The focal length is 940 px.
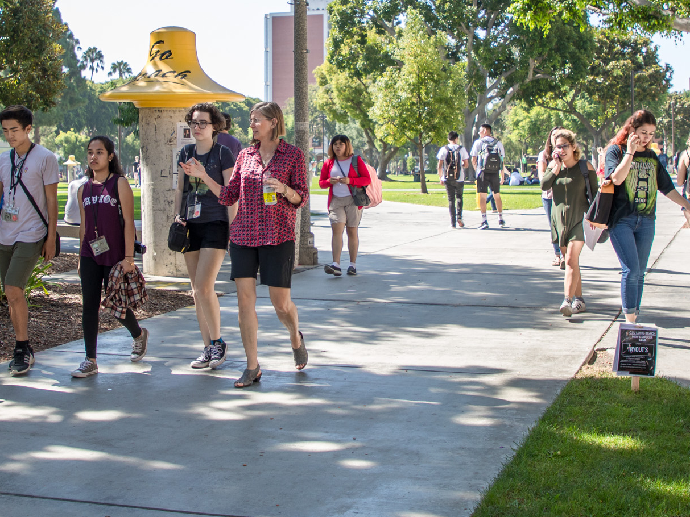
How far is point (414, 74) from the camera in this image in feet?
133

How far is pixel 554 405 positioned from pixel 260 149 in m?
2.46

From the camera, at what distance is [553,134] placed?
27.3 feet

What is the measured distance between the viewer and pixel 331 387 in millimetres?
6162

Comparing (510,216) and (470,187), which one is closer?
(510,216)

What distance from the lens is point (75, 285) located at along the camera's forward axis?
10.5m

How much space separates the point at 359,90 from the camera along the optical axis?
158 feet

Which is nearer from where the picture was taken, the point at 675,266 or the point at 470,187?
the point at 675,266

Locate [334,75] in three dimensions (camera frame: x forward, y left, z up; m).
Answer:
(48.56, 0.50, 9.53)

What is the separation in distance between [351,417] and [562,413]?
1.20 m

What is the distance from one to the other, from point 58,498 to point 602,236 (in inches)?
192

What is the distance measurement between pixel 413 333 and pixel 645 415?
2.92 meters

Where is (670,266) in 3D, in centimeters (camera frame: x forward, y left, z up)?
(1206, -429, -11)

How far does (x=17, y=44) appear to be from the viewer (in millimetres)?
31312

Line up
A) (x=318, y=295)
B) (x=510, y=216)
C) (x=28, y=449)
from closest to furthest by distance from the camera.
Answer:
(x=28, y=449) < (x=318, y=295) < (x=510, y=216)

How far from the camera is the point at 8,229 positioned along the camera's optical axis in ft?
21.7

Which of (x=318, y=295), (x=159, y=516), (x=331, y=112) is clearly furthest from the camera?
(x=331, y=112)

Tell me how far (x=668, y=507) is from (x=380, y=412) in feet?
6.60

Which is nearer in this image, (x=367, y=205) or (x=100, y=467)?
(x=100, y=467)

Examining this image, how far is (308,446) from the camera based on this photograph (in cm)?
494

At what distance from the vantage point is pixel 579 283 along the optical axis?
825 centimetres

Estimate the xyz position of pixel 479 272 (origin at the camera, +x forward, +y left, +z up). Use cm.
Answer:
(1156, -168, -17)

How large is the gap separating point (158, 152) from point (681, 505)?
26.3 ft
